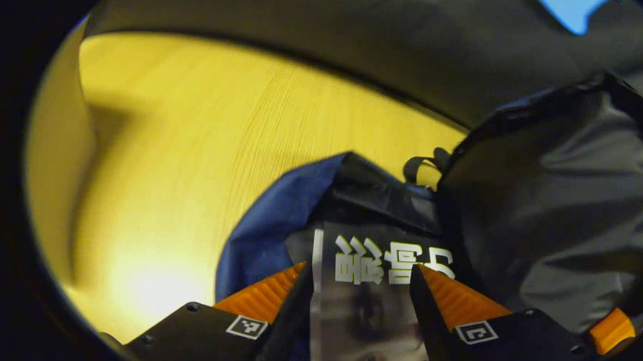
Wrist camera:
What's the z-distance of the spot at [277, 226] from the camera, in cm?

Around 18.1 centimeters.

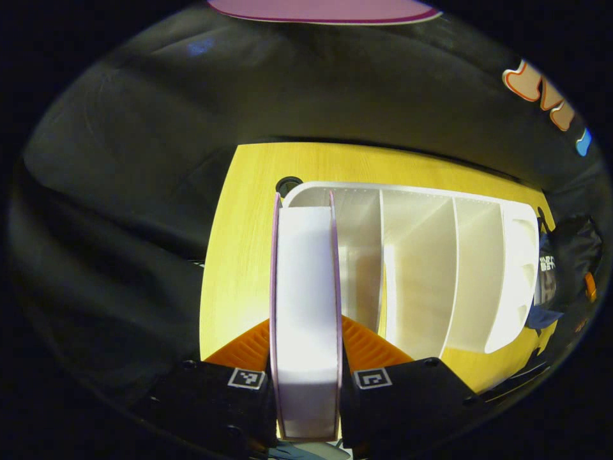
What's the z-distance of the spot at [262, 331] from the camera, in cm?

Around 11.5 centimeters.

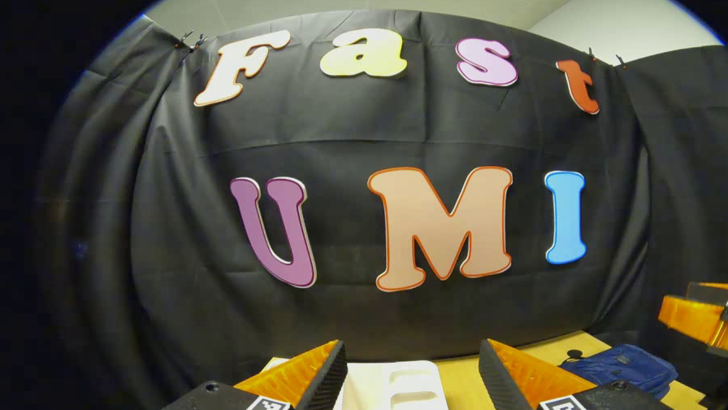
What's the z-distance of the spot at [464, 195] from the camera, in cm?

Around 55.3 centimeters.

